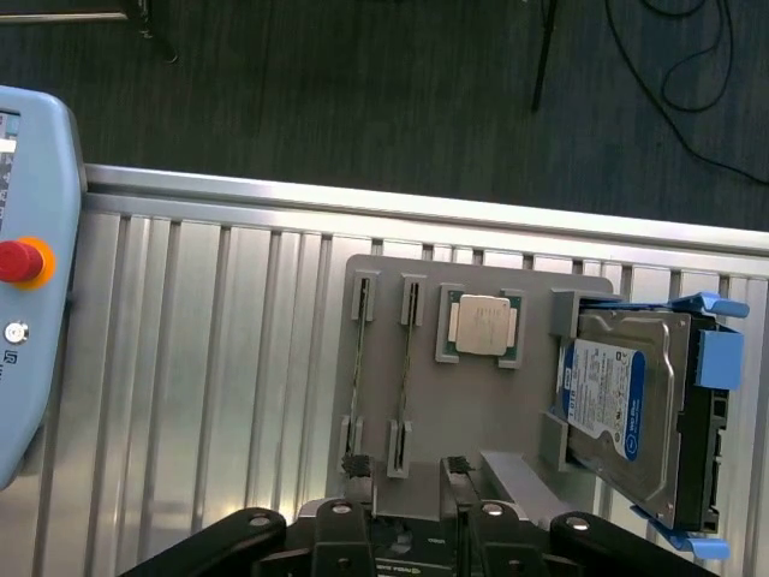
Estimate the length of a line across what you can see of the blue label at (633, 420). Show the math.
Physical size ≈ 5.7 cm
Edges: (630, 459), (639, 353)
Size in the image = sqrt((639 - 630)^2 + (459 - 353)^2) = 106 px
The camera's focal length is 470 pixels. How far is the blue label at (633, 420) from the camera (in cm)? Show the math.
Distance from the camera = focal length * physical size / size in the image = 470 * 5.7 / 106 = 25.3 cm
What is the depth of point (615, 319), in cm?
28.2
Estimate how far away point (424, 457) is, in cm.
35.9
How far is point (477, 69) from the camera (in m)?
1.235
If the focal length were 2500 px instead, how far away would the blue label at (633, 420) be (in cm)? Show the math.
Distance from the camera = focal length * physical size / size in the image = 2500 * 5.7 / 106 = 134.4 cm
